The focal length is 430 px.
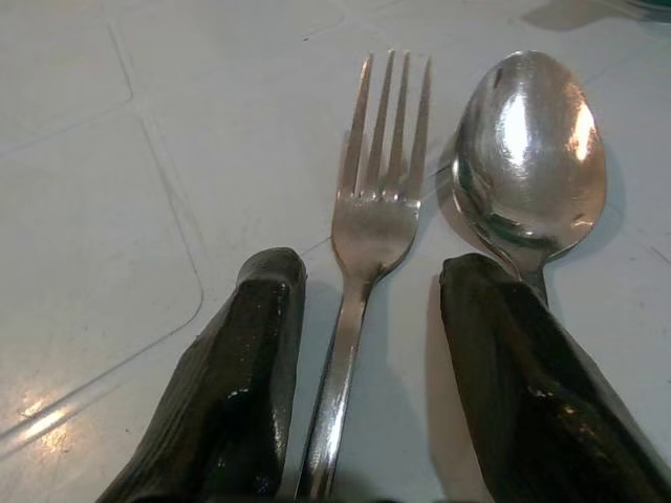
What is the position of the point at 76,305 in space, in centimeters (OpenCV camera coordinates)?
(-6.9, 1.6, 11.1)

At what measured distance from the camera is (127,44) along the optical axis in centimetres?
19.9

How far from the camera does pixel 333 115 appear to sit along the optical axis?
154 mm

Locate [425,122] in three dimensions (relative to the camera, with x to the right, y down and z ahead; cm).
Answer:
(3.0, -4.1, 14.5)

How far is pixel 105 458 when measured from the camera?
8.9 cm

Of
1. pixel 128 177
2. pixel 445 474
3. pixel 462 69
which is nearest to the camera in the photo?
pixel 445 474

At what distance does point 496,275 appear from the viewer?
0.090 meters

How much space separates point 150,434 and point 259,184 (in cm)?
8.7

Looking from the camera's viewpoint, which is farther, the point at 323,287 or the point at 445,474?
the point at 323,287

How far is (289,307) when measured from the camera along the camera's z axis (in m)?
0.082

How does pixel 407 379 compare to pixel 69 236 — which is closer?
pixel 407 379

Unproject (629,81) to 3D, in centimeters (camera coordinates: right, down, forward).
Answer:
(10.9, -6.1, 16.1)

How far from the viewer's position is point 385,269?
0.111 m

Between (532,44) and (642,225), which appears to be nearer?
(642,225)

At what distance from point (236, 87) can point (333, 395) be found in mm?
130

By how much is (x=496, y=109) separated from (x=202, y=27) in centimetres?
15.6

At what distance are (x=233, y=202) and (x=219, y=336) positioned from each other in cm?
6.9

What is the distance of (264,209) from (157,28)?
0.457ft

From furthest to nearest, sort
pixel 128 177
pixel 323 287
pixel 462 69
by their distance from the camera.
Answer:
1. pixel 462 69
2. pixel 128 177
3. pixel 323 287

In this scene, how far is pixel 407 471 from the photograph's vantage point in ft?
0.275

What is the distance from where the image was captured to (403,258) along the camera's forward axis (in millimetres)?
115

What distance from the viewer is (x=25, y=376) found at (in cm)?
10.1

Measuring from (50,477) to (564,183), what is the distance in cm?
13.6
